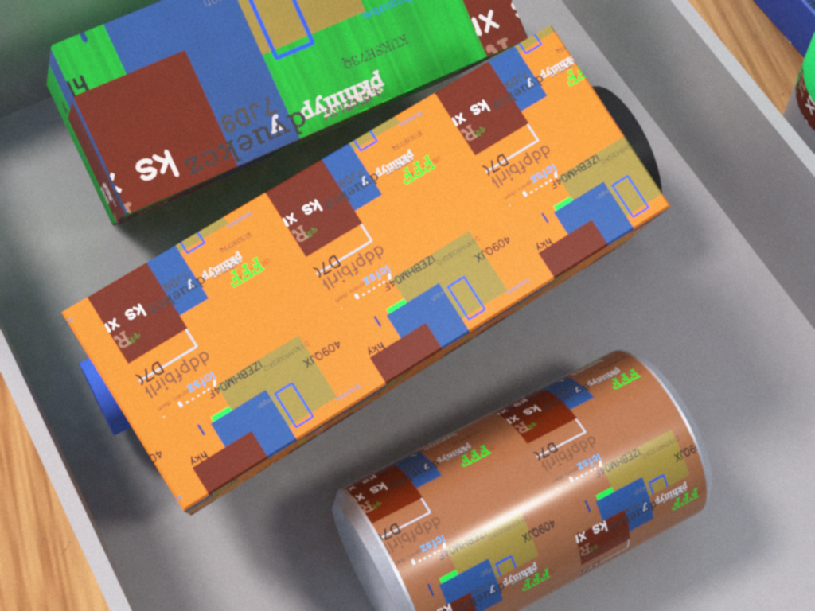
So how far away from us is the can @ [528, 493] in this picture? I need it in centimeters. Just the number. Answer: 48.8
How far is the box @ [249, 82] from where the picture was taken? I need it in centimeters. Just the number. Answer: 53.7
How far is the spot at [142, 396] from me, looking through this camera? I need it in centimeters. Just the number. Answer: 45.4
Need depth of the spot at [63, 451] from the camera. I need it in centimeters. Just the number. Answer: 56.5
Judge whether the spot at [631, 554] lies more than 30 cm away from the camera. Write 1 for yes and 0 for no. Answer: 1
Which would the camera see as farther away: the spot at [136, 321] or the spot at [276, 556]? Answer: spot at [276, 556]
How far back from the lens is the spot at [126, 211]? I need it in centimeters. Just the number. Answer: 52.7
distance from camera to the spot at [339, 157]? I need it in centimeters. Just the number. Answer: 47.4
